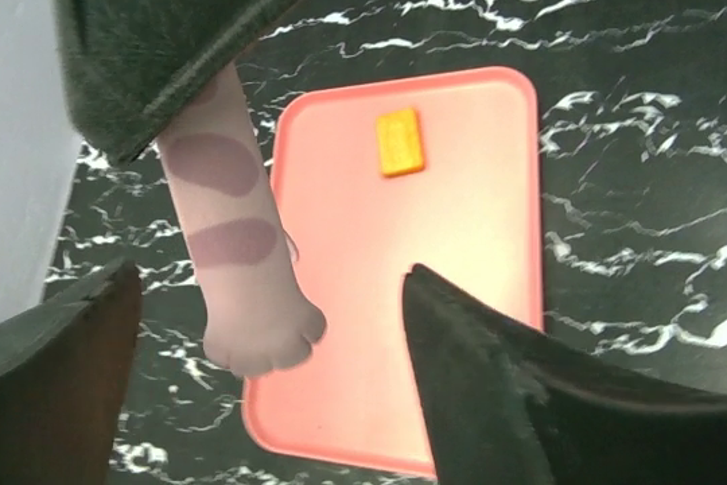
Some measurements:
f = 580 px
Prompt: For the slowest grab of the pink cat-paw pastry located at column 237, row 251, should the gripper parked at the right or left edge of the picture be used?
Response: right

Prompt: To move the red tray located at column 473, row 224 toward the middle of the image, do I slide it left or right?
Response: left

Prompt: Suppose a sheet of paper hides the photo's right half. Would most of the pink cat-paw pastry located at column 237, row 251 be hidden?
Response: no

